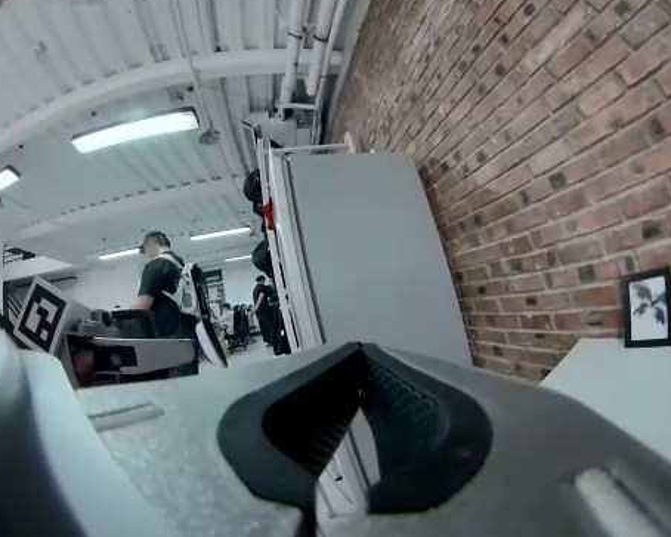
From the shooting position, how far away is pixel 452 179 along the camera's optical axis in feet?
2.265

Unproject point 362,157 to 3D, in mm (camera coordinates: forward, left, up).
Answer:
(728, -92, 393)

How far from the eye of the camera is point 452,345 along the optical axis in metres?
0.704

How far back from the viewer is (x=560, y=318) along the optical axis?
0.423 m

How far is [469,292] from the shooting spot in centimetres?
75.2

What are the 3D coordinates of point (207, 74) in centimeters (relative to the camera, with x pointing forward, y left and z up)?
(120.0, 100.8, 138.5)

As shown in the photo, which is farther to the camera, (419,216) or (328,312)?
(419,216)

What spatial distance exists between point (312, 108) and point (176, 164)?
2033 mm

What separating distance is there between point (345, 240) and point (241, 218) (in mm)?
4087

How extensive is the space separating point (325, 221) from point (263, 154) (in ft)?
2.801

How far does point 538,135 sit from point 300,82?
69.57 inches

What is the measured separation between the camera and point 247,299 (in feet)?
17.168

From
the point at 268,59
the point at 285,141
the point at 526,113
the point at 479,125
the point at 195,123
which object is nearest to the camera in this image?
the point at 526,113

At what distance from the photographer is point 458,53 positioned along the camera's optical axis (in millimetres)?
460

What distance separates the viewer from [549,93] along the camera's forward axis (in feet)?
0.932

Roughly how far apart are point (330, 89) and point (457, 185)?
5.413 ft

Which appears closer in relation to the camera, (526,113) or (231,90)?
(526,113)

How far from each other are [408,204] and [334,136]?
1458 mm

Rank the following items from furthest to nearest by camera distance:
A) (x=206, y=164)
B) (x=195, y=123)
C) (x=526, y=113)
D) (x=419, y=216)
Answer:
(x=206, y=164) → (x=195, y=123) → (x=419, y=216) → (x=526, y=113)

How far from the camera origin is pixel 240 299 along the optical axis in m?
5.199

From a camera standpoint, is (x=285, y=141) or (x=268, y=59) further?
(x=285, y=141)

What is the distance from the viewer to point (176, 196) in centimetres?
292.3

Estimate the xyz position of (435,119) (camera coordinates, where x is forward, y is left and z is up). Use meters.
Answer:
(0.675, -0.369, 0.559)
